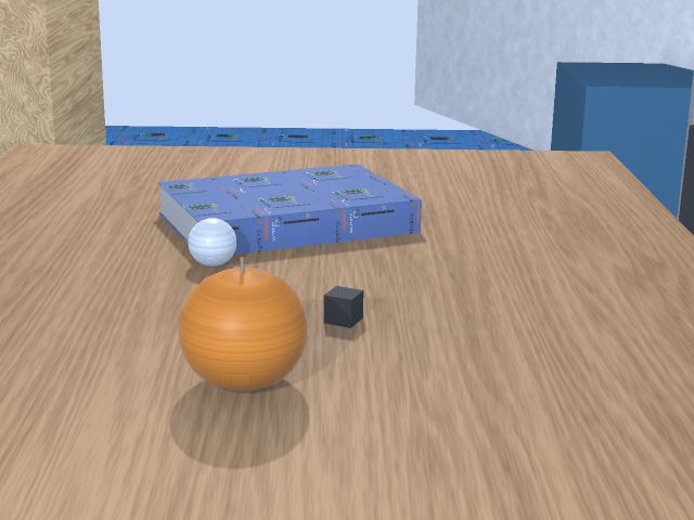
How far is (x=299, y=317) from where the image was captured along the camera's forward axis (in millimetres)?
697

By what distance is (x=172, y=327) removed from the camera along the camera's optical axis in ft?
2.663

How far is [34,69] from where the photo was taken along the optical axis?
248.0cm

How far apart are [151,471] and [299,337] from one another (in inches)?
5.13

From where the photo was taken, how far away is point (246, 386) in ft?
2.270

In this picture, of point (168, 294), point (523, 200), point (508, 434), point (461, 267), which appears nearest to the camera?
point (508, 434)

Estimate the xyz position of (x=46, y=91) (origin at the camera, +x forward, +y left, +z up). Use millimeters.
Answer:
(2496, 664, 372)

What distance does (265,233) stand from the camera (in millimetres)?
974

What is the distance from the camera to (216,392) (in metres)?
0.711

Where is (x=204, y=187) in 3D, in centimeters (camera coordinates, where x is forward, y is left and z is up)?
(105.4, 13.3, 6.7)

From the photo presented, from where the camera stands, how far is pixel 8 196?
44.49 inches

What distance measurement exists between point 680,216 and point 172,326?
1.998 m

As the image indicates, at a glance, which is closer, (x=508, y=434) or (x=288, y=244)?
(x=508, y=434)

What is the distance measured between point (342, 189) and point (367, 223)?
0.201 feet

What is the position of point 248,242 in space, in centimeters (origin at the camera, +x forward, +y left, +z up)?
(97.1, 8.4, 1.5)

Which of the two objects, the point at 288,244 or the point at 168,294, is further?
the point at 288,244

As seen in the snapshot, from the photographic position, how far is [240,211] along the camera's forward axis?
0.982 metres

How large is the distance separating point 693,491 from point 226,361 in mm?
275

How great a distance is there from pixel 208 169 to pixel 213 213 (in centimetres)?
27.9

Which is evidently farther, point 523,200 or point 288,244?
point 523,200

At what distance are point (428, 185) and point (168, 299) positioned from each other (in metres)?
0.411

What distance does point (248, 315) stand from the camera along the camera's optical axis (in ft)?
2.214

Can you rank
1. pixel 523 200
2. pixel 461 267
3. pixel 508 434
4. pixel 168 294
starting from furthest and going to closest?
pixel 523 200, pixel 461 267, pixel 168 294, pixel 508 434
